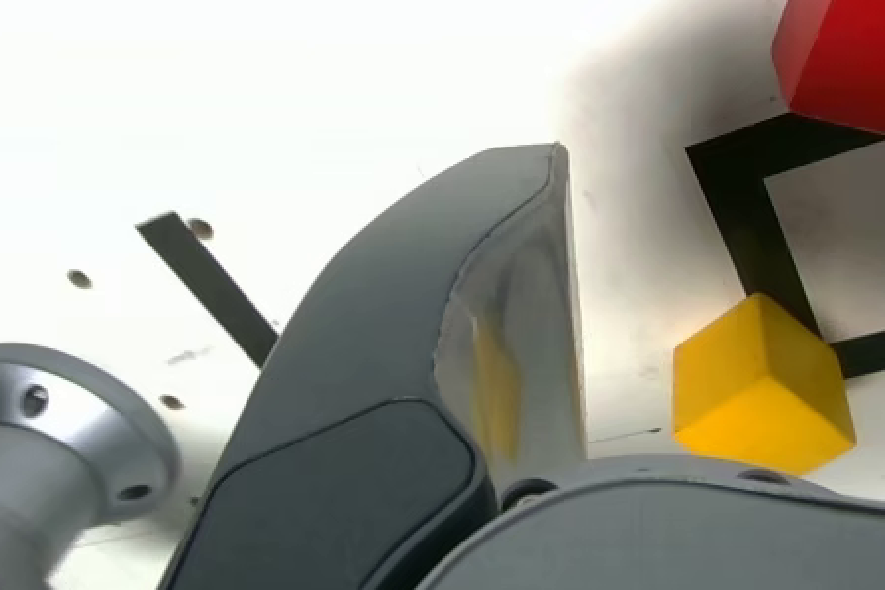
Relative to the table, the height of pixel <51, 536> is 5.2 cm.
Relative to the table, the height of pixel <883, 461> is 0.0 cm.
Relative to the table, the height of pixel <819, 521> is 17.0 cm.
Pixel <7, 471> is 4.3 cm above the table.
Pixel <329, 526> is 17.0 cm above the table.
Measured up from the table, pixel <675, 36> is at 0.0 cm.
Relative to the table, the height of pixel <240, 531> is 17.1 cm.
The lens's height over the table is 20.7 cm.
